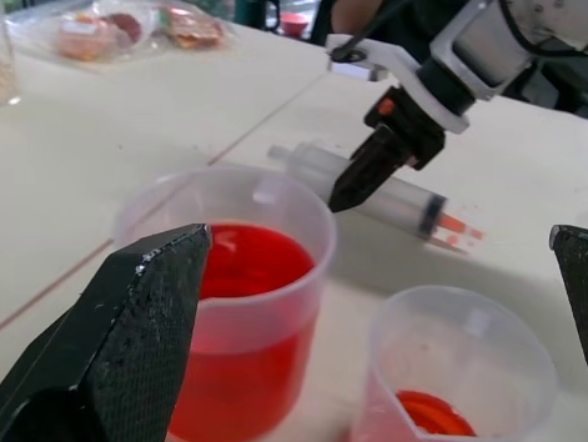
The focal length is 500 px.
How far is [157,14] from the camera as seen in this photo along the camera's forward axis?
0.66 meters

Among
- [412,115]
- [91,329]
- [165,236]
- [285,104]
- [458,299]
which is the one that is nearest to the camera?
[91,329]

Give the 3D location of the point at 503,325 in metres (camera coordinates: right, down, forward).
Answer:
(0.093, 0.046, 0.214)

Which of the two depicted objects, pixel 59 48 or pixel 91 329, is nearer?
pixel 91 329

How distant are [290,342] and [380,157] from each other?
0.17 metres

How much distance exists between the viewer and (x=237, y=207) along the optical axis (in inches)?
10.12

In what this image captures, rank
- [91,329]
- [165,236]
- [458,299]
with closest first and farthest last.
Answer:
1. [91,329]
2. [165,236]
3. [458,299]

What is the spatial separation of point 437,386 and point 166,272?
200 mm

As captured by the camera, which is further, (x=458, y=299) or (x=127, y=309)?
(x=458, y=299)

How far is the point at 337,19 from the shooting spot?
100.5 cm

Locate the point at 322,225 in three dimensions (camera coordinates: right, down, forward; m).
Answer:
(0.014, 0.002, 0.232)

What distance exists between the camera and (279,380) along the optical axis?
22.5 centimetres

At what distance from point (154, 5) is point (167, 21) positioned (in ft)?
0.11

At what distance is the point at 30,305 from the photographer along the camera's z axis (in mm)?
299

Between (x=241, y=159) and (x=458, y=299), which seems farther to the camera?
(x=241, y=159)

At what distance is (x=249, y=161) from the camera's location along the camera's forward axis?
450 mm

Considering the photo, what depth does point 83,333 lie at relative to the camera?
0.06 m

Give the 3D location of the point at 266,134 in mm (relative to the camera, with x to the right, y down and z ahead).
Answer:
(-27, -88, 499)

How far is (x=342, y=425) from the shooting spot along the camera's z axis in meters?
0.26

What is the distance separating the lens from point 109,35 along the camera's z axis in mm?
566

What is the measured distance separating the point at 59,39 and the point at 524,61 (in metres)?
0.50

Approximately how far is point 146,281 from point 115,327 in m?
0.01

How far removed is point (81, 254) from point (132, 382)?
292 mm
